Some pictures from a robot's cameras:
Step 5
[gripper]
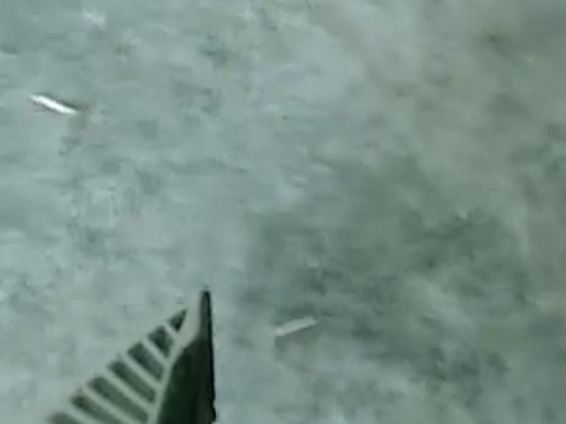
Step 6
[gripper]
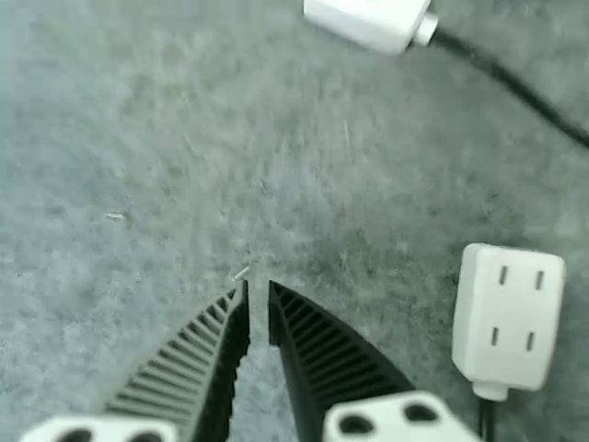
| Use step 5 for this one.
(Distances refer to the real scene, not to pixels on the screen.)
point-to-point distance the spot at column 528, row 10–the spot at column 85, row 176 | 3 inches. |
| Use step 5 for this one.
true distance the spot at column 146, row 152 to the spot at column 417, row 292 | 2 inches. |
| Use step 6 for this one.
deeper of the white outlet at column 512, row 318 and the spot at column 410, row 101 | The spot at column 410, row 101. |
